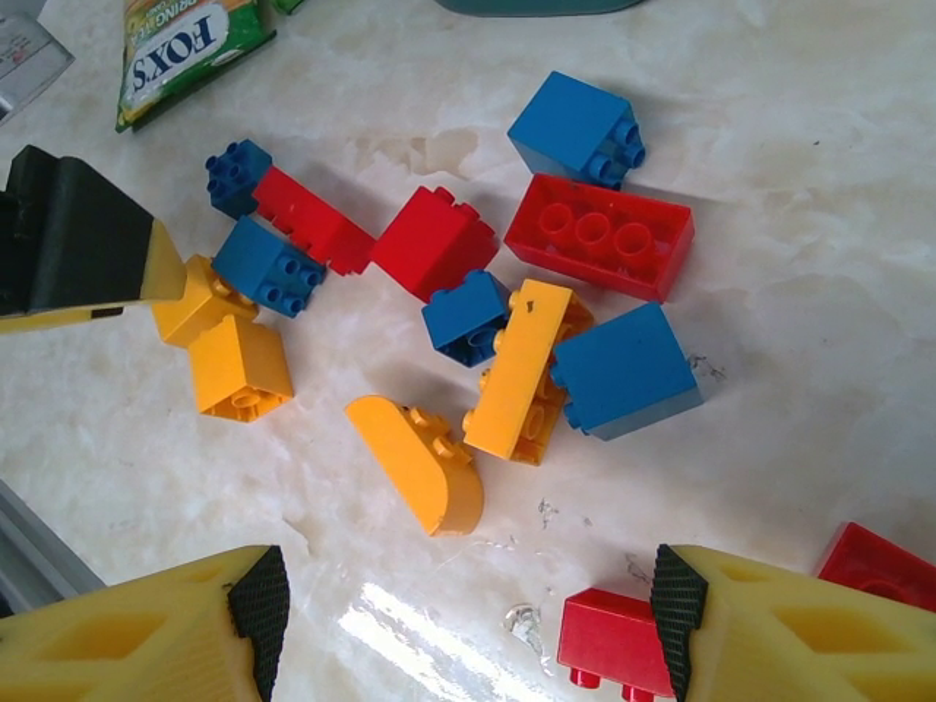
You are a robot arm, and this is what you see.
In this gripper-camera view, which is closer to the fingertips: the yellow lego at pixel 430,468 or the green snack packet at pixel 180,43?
The yellow lego
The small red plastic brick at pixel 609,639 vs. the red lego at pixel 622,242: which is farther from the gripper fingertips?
The red lego
